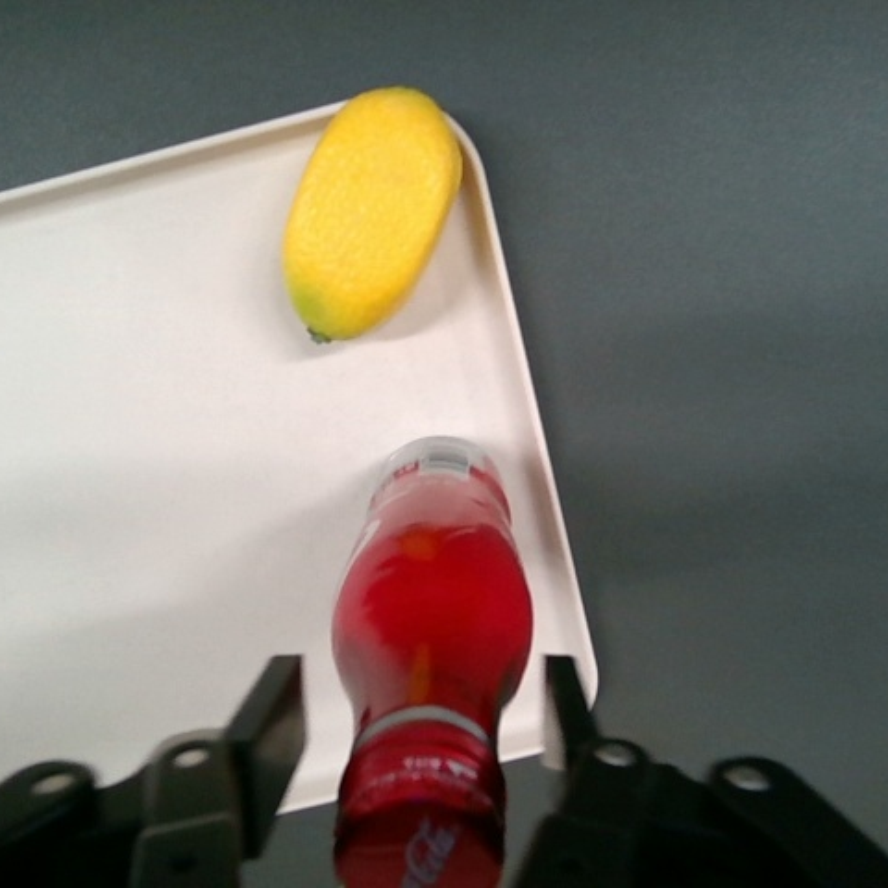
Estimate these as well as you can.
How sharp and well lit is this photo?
Slightly soft focus, evenly lit, faint shadows.
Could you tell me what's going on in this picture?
A black two-fingered gripper is positioned around a red Coca-Cola bottle at the bottom of the view. Beyond it, a yellow fruit that looks like a lemon or mango rests near the corner of a pale tray. The rest of the view is a plain dark grey surface.
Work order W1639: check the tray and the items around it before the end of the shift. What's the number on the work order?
The work order number is W1639.
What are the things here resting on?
There is a whitish tray with a raised rim on a dark grey surface.
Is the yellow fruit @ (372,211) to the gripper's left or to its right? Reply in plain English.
Confirmed: left.
